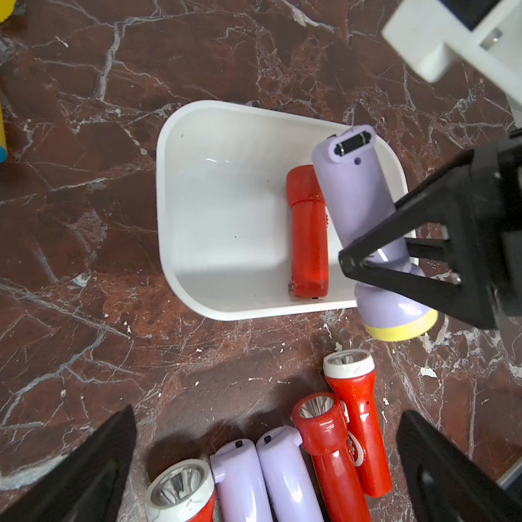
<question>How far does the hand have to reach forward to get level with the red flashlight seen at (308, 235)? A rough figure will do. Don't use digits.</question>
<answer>twenty centimetres</answer>
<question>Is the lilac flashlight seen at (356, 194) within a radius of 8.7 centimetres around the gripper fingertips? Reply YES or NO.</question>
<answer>NO</answer>
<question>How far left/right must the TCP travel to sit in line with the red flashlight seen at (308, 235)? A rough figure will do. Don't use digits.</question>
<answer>right: four centimetres</answer>
